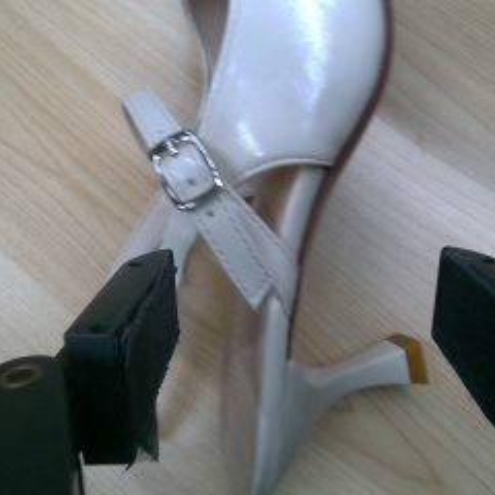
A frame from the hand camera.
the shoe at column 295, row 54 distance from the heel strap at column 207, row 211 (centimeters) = 5
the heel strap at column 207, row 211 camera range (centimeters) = 10
